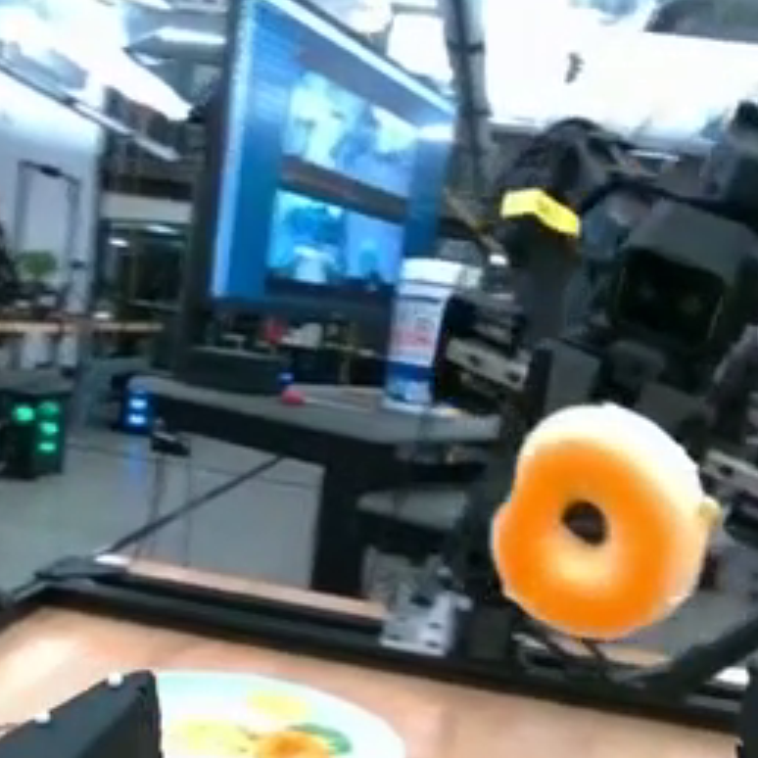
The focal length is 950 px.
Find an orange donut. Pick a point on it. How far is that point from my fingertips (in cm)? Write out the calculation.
Where the fingertips would meet: pixel (442, 690), depth ≈ 11.0 cm
Orange donut: pixel (603, 459), depth ≈ 31.8 cm
Ahead = object depth - fingertip depth = 31.8 - 11.0 = 20.8 cm
Right of the fingertips ≈ 7.3 cm
Down from the fingertips ≈ -4.1 cm
Straight-line distance = √(ahead² + right² + down²) = √(20.8² + 7.3² + (-4.1)²) = 22.4 cm
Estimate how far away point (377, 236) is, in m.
1.506
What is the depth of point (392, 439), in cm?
109.7
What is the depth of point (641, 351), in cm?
40.1
